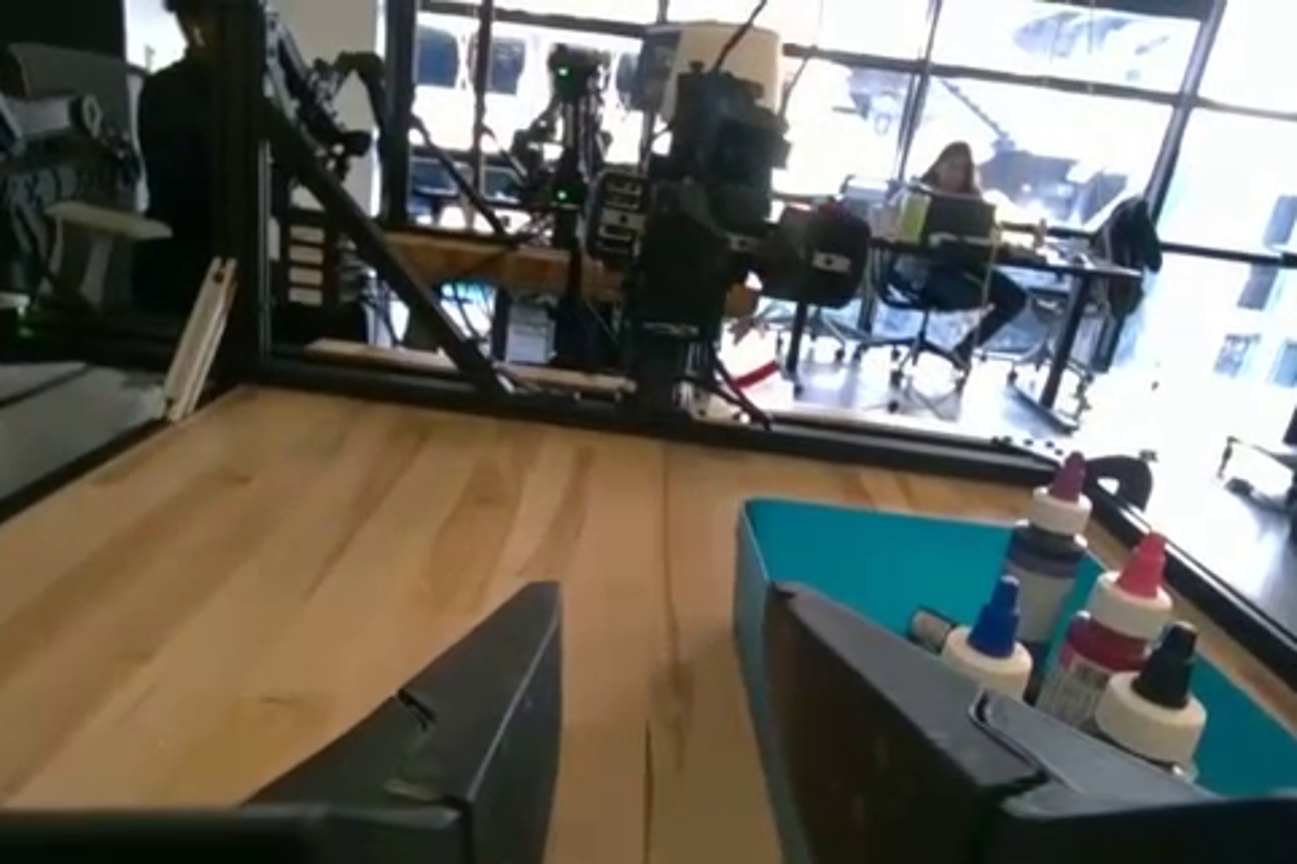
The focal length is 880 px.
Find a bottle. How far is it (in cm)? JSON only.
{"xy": [988, 658], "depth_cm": 27.9}
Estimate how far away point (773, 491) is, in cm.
67.7
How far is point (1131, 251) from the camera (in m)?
3.726
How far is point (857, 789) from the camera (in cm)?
7.8
